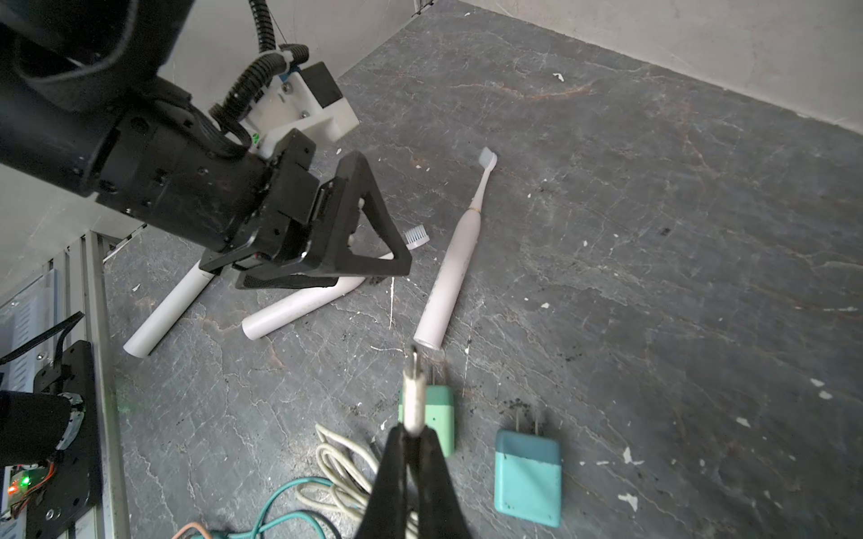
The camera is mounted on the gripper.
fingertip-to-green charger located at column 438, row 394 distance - 14.3 centimetres
